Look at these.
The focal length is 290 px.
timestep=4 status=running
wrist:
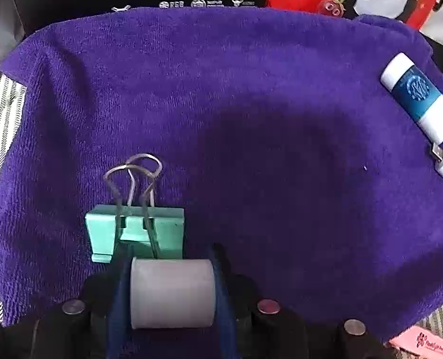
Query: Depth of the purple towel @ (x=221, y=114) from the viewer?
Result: 174 millimetres
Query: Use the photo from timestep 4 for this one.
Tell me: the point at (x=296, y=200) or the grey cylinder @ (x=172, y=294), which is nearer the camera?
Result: the grey cylinder @ (x=172, y=294)
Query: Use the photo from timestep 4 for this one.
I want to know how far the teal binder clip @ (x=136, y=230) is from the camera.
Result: 115 millimetres
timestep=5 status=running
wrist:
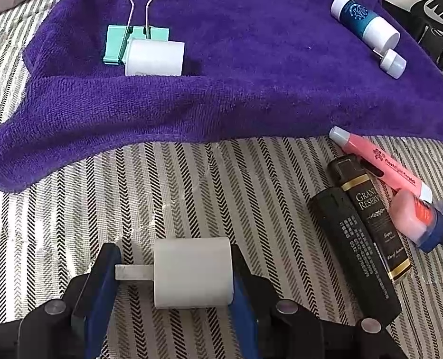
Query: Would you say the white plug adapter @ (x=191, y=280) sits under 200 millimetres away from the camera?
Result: yep
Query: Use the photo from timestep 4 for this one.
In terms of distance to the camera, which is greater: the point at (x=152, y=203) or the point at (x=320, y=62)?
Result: the point at (x=320, y=62)
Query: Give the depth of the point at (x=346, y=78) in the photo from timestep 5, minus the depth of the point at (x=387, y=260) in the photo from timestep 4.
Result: 66 millimetres
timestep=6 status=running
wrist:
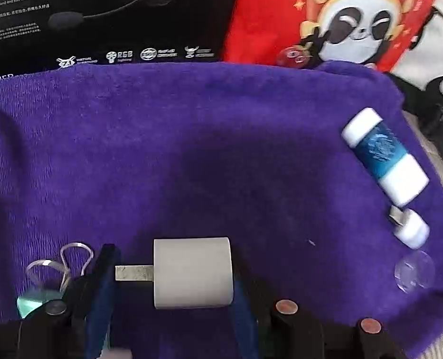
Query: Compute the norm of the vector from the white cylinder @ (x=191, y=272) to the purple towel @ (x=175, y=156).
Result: 94 millimetres
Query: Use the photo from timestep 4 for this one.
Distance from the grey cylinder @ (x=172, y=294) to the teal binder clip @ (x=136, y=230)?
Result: 32 millimetres
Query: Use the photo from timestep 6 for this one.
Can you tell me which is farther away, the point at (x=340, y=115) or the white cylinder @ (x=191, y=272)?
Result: the point at (x=340, y=115)
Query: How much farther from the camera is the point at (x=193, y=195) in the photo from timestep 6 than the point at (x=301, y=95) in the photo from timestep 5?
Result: 25 millimetres
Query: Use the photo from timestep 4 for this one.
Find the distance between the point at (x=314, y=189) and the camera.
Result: 160 millimetres
